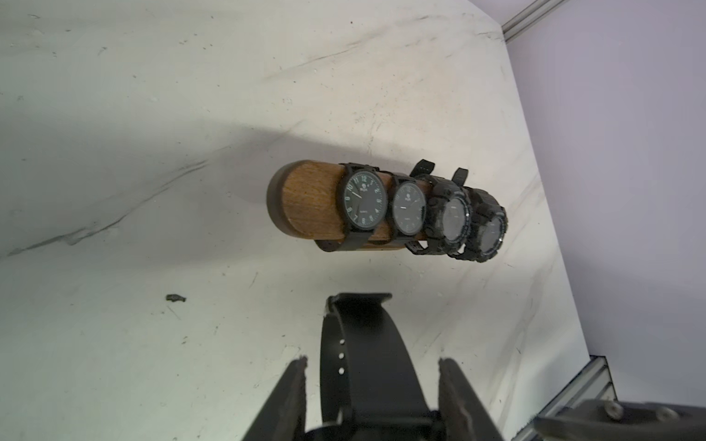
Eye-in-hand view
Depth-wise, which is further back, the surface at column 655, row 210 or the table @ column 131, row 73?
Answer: The surface at column 655, row 210
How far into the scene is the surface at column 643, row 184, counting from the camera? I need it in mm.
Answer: 552 mm
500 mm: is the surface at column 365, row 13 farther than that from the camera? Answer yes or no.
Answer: No
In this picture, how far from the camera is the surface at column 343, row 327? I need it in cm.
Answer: 10.4 cm
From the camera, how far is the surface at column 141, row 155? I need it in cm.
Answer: 23.0 cm
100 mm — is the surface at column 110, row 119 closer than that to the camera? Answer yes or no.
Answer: No
